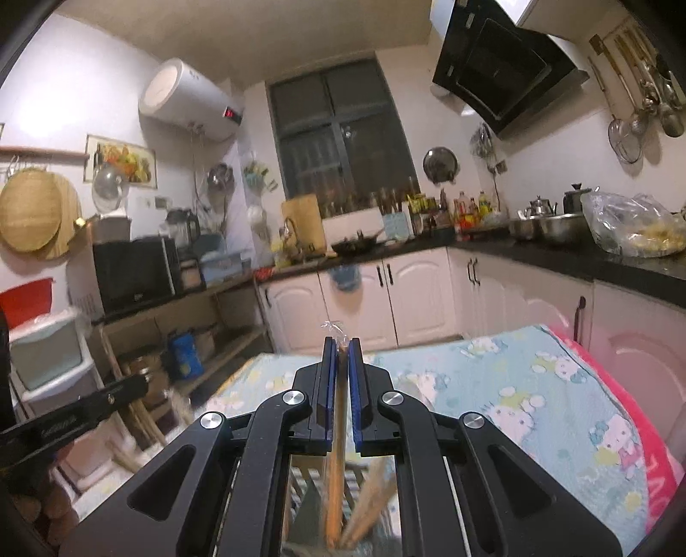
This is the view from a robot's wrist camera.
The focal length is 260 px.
| the spot at pixel column 511, row 228 camera distance (cm) | 70.3 |
| camera depth of the spot at pixel column 528, row 160 (cm) | 109.7 |
| the spot at pixel column 493, row 404-the spot at pixel column 355, row 157 closer to camera | spot at pixel column 493, row 404 |
| the spot at pixel column 459, row 119 camera distance (cm) | 179.6 |
| camera range to the spot at pixel column 217, row 312 (cm) | 177.5 |
| viewer distance to the spot at pixel column 211, row 363 (cm) | 114.4 |
| the spot at pixel column 459, row 119–the spot at pixel column 355, row 157 distance (cm) | 101.0 |
